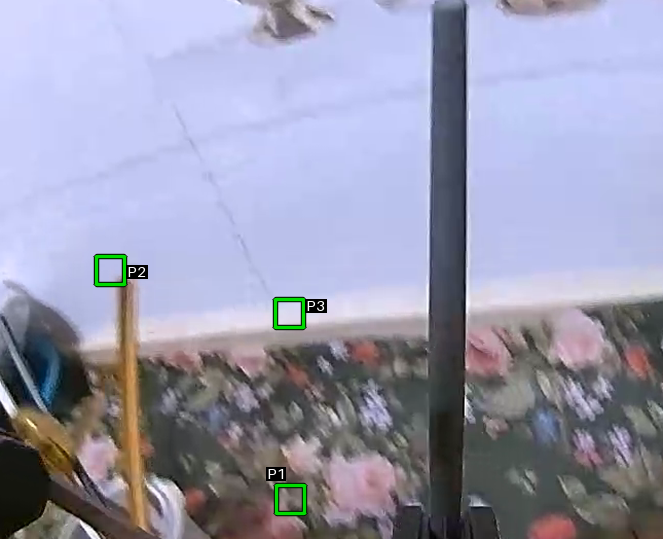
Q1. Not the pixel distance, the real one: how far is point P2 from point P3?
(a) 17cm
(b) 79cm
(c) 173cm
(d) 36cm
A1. a

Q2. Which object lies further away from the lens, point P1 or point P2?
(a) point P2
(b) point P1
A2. a

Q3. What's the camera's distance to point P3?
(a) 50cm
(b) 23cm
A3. a

